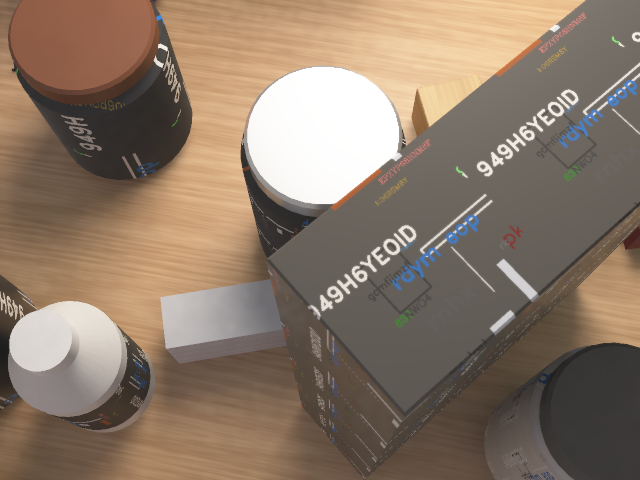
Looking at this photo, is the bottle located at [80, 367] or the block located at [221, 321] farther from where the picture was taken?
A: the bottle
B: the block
B
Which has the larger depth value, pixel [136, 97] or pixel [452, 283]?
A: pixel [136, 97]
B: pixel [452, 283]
A
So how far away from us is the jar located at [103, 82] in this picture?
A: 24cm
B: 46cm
B
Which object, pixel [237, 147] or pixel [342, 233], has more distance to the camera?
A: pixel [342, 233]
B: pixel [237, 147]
B
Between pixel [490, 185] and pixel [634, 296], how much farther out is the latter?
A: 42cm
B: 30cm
B
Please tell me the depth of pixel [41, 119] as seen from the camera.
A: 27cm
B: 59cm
B
